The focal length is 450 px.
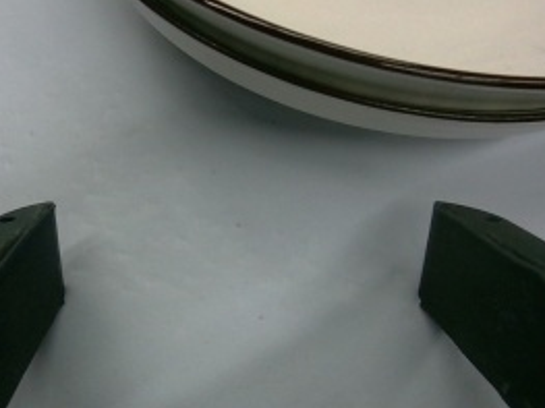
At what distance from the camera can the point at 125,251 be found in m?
0.101

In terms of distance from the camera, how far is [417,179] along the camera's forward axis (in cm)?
12.0

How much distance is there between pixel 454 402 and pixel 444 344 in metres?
0.011

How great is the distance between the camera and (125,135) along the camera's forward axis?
0.373 feet

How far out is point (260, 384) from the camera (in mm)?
94

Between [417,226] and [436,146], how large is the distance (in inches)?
0.98

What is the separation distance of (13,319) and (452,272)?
0.243 feet

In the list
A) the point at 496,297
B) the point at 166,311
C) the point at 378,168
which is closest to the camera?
the point at 496,297

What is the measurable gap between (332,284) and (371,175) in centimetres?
3.1

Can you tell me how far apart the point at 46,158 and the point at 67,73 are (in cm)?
2.8

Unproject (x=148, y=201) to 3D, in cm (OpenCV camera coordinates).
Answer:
(-3.0, -0.1, 10.7)

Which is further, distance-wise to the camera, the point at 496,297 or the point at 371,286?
the point at 371,286

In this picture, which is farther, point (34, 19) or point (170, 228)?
point (34, 19)

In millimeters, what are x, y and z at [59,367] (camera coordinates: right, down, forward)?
(-44, 34, 89)

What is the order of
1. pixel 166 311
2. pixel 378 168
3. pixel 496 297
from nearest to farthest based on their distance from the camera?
pixel 496 297 → pixel 166 311 → pixel 378 168

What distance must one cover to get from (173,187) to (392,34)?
0.243ft

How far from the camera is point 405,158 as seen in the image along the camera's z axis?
122mm

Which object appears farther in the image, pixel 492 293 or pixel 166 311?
pixel 166 311

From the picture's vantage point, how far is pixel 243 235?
107mm

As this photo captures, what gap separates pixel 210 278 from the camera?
0.101 m

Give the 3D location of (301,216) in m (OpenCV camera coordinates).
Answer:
(0.007, 0.003, 0.111)

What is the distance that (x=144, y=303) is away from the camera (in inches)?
3.81

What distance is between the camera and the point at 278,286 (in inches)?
4.05
